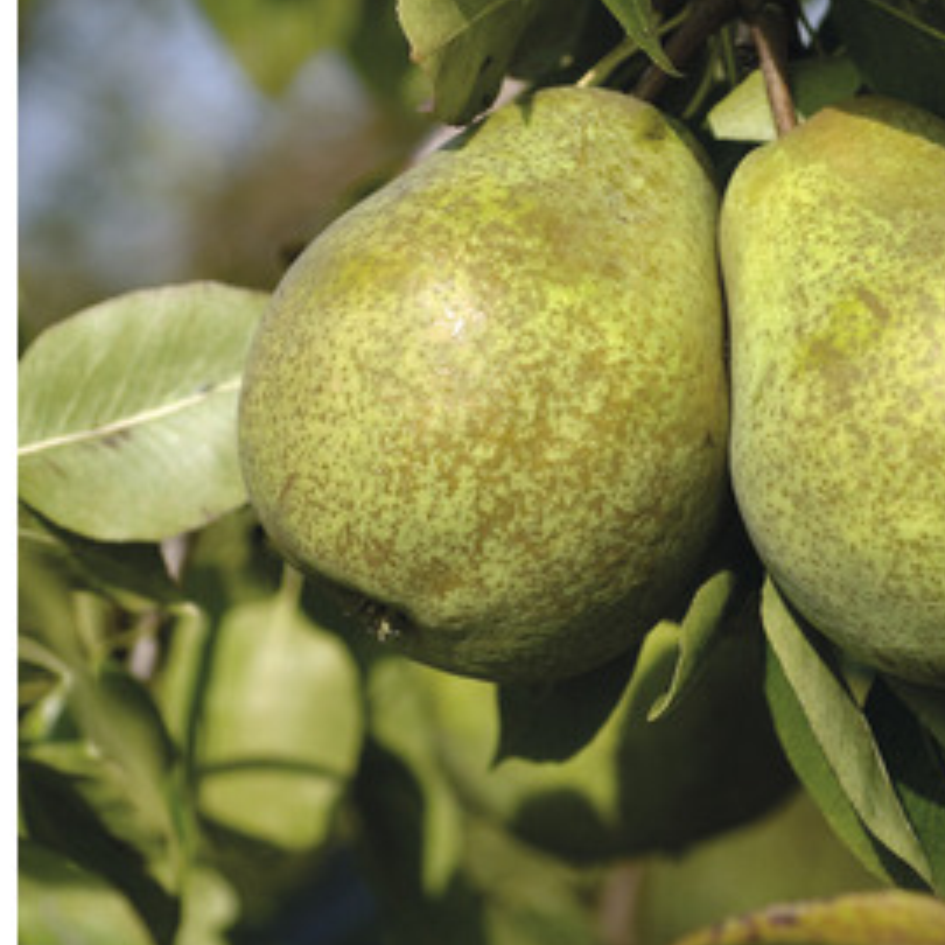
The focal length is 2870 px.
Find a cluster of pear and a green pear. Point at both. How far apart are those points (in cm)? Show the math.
Cluster of pear: pixel (757, 376), depth ≈ 42.2 cm
Green pear: pixel (505, 390), depth ≈ 41.0 cm
Difference across the image ≈ 3.6 cm
Depth difference = 42.2 - 41.0 = 1.2 cm
Straight-line distance = √(difference across the image² + depth difference²) = √(3.6² + 1.2²) = 3.8 cm
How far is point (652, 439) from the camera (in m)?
0.42
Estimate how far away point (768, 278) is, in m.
0.43
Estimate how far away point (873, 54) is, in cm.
45.2
